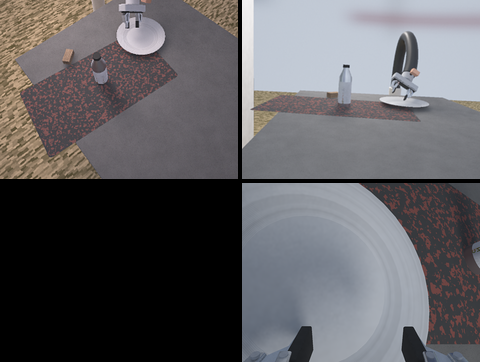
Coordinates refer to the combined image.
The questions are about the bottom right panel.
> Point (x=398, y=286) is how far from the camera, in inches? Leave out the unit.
7.6
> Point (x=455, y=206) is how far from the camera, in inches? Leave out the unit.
14.0
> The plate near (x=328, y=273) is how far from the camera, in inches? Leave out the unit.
6.3
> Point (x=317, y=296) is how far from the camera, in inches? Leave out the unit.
5.9
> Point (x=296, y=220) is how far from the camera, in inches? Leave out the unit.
6.3
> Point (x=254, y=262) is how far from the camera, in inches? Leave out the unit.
5.2
